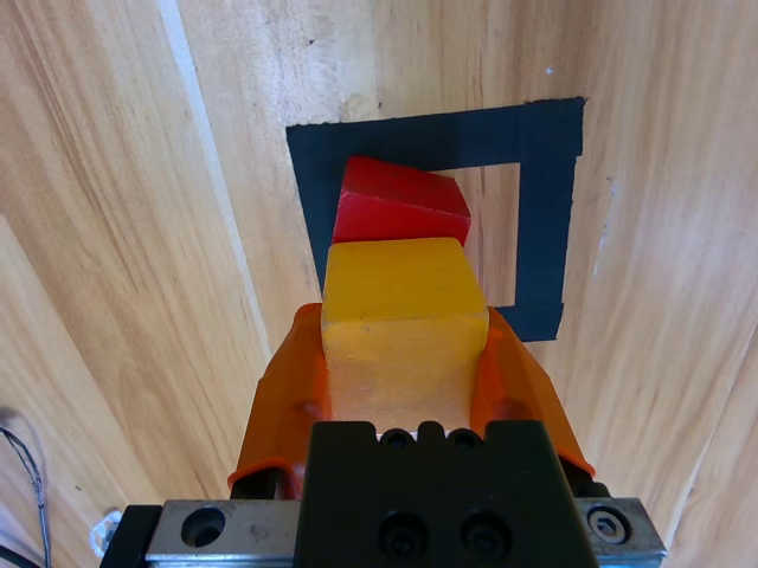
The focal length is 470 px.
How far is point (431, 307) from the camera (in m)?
0.12
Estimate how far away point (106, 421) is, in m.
0.24
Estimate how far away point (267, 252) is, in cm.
18.9
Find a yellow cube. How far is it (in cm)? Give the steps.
Location: (404, 316)
Edge pixels: (322, 340), (487, 331)
Apparent size = sqrt((487 - 322)^2 + (340 - 331)^2) = 165 px
True size: about 4.1 cm
Distance from the camera = focal length * true size / apparent size = 470 * 4.1 / 165 = 11.7 cm
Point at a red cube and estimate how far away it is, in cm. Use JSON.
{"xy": [391, 201], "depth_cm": 13.6}
